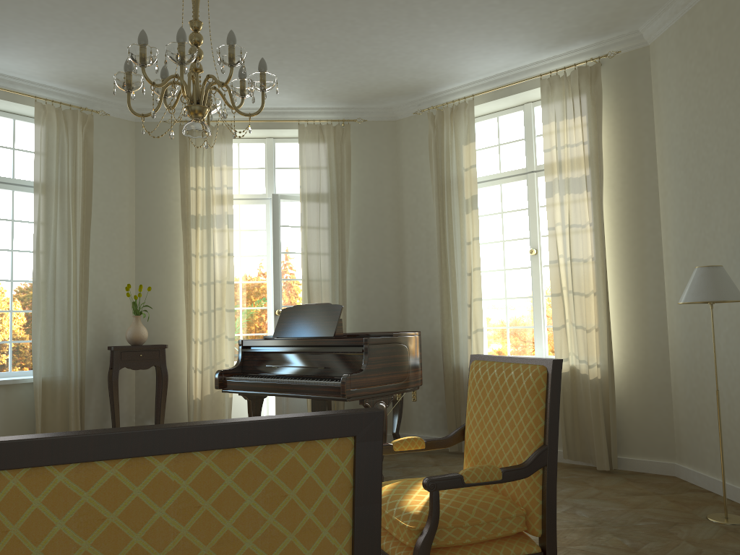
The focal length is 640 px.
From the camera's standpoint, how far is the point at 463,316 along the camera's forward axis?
6092 mm

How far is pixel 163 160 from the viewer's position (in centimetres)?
684

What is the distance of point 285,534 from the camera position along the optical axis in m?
1.06

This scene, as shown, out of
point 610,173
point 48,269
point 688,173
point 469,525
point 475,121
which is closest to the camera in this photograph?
point 469,525

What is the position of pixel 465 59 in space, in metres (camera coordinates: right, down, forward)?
(0.86, -1.95, 5.75)

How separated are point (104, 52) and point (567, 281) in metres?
4.39

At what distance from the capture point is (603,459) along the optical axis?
5.20m

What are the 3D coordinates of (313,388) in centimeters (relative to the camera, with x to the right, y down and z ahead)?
(-41, 80, 465)

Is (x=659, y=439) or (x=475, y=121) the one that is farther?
(x=475, y=121)

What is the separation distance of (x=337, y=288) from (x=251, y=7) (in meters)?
2.95

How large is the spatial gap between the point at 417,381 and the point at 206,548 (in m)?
4.10

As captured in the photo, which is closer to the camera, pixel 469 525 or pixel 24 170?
pixel 469 525

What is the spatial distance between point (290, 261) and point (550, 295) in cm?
273

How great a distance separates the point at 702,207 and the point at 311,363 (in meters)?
3.10

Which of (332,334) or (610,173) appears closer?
(332,334)

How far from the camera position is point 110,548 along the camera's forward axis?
958 millimetres

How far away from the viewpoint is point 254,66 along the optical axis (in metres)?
5.77

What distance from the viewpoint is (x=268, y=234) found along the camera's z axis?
23.5 ft

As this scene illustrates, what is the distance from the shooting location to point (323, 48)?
5426mm

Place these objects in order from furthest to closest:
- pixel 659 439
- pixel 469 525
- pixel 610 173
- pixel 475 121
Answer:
1. pixel 475 121
2. pixel 610 173
3. pixel 659 439
4. pixel 469 525

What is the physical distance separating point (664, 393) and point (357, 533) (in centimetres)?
469

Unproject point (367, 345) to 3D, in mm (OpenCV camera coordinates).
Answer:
(-18, 485, 4595)

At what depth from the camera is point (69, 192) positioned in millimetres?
6055
